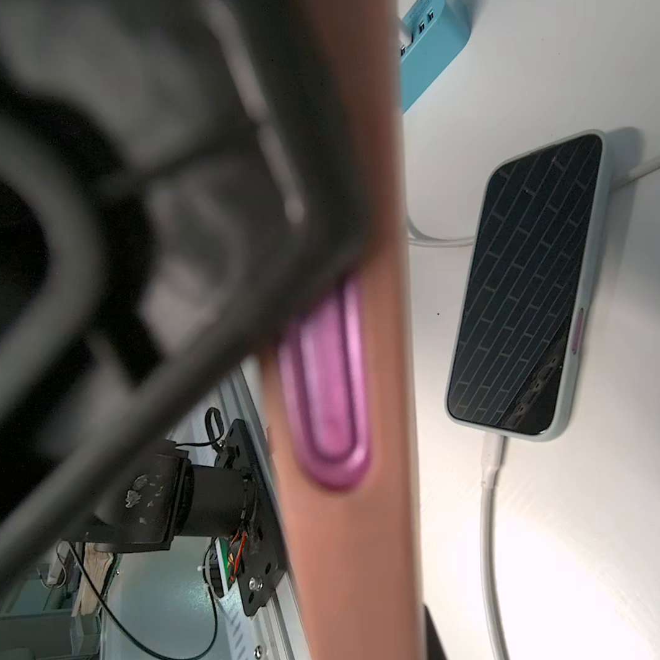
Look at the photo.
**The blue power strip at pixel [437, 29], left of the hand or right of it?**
right

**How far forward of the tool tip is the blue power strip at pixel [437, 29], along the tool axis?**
13.2 inches

